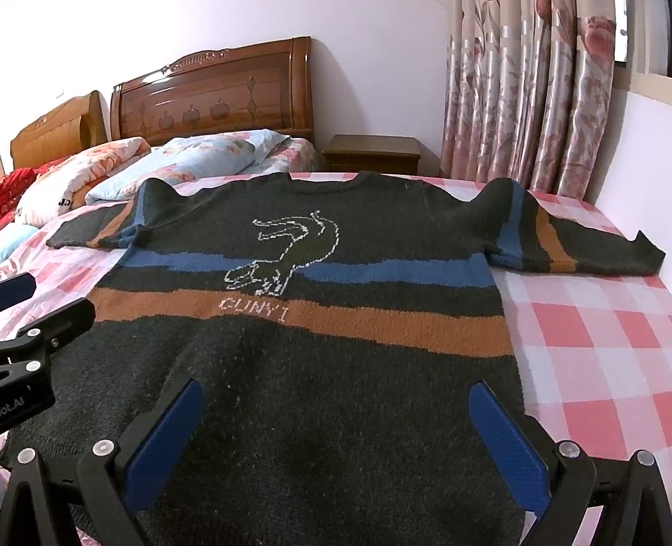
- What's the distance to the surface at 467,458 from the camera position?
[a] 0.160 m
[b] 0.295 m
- [a] 0.160 m
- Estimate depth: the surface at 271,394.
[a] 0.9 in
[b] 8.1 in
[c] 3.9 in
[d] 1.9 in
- [b] 8.1 in
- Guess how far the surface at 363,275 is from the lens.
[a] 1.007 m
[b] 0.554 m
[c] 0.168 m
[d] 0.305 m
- [d] 0.305 m
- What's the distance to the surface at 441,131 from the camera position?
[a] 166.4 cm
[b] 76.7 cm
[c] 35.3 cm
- [a] 166.4 cm
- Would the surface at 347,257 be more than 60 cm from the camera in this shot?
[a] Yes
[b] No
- [b] No
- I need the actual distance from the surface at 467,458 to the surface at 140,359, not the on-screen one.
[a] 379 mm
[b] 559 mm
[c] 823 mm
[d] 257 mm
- [d] 257 mm
